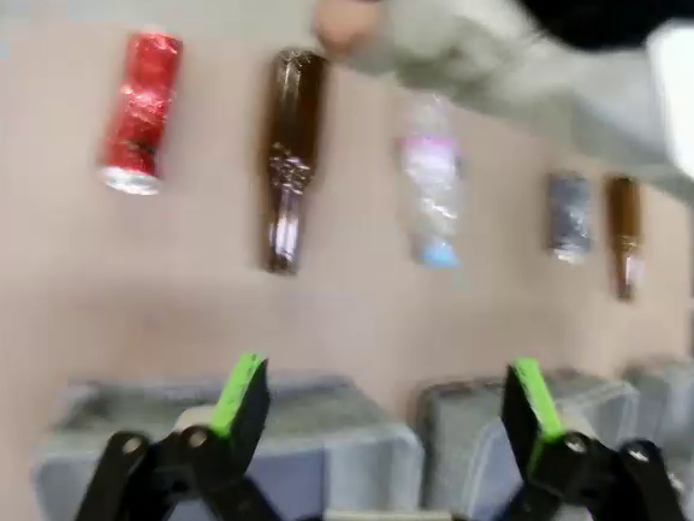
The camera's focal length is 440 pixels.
measured depth of pixel <351, 93>:
0.42 m.
pixel <641, 497> range from camera:
0.07 m.
depth to pixel <276, 273>:
0.36 m.
Euclidean pixel <276, 273>–pixel <660, 496>:
0.32 m.
